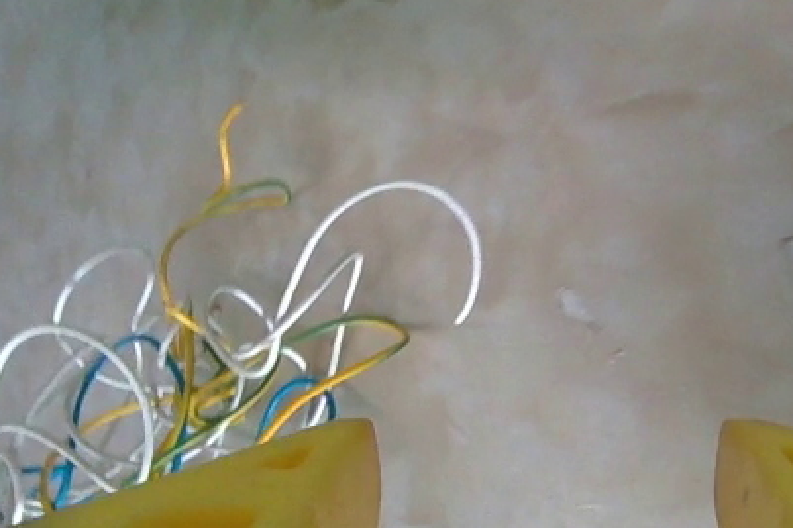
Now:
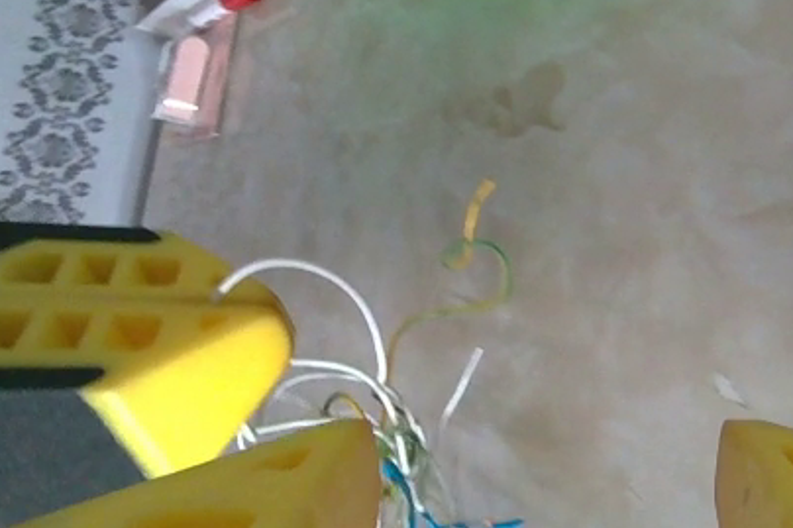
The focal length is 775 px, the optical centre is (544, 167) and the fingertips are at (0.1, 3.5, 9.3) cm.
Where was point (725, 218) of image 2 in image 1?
[587, 110]
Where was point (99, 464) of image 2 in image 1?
out of view
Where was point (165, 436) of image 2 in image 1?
out of view
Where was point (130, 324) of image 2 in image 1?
out of view
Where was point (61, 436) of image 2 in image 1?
out of view
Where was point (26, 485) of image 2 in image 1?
out of view
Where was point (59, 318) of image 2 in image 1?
out of view
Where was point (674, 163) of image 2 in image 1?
[530, 44]
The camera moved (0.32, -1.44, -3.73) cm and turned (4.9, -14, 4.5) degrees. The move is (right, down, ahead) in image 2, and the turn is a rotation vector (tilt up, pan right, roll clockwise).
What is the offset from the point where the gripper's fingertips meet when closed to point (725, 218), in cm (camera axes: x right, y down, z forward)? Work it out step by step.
Same point in image 1: (587, 110)
Lens distortion: small
With the camera's turn undone = (587, 110) rotated by (-4.9, 14, -4.5) degrees = (781, 165)
Shift in x = 781 − 725 = 56 px
Pixels from centre = 781 − 544 = 237 px
Depth = (focal length × move right − pixels from centre × move ahead) / shift = (775 × 0.32 − 237 × (-3.73)) / 56 = (248 − (-884.01)) / 56 = 1132.01 / 56 = 20.2 cm
Right of the camera = (x − centre x) × depth / focal length = (725 − 544) × 20.2 / 775 = 4.7 cm
Down from the camera = (y − centre y) × depth / focal length = (218 − 167) × 20.2 / 775 = 1.3 cm
Offset = (right, down, depth) − fingertips = (4.7, 1.3, 20.2) − (0.1, 3.5, 9.3) = (4.6, -2.2, 10.9) cm
Between the fingers? no
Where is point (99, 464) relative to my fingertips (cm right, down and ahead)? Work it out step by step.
Same point in image 1: out of view, so can't triangulate
Depth ≈ 14.4 cm
Right of the camera ≈ -8.4 cm
Down from the camera ≈ 5.6 cm
Offset = (right, down, depth) − fingertips = (-8.4, 5.6, 14.4) − (0.1, 3.5, 9.3) = (-8.5, 2.1, 5.1) cm
Between the fingers? no
